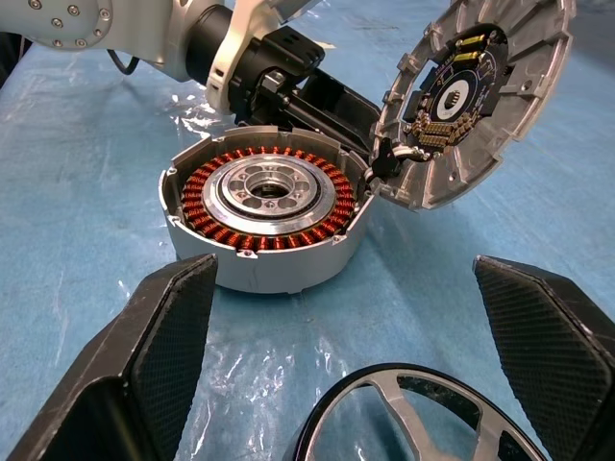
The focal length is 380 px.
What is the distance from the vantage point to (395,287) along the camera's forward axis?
0.550 feet

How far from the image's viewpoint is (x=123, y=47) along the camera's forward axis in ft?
0.72

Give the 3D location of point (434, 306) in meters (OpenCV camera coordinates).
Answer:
(0.056, 0.032, 0.161)

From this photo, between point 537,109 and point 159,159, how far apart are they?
0.20 metres

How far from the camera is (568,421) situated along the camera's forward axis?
0.07 metres

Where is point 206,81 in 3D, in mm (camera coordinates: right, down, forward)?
(-60, -92, 231)

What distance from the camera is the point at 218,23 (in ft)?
0.69

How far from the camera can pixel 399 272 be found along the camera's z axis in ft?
0.57

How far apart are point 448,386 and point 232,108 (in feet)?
0.60

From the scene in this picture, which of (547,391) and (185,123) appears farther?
(185,123)

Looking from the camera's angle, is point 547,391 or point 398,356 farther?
point 398,356

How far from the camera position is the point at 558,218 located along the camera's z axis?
0.20 meters

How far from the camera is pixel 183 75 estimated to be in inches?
9.31

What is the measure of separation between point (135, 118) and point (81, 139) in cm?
4.0

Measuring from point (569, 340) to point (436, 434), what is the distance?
75 mm

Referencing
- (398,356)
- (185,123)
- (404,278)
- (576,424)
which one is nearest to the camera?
(576,424)

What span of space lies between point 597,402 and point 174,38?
0.24m

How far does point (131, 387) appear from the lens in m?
0.06

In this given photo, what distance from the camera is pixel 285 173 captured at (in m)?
0.18

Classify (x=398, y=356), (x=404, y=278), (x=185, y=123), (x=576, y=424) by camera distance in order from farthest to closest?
(x=185, y=123) → (x=404, y=278) → (x=398, y=356) → (x=576, y=424)

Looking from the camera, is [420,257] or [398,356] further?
[420,257]

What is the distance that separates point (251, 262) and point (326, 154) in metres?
0.08

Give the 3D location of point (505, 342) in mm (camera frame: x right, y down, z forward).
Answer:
(47, 26, 88)
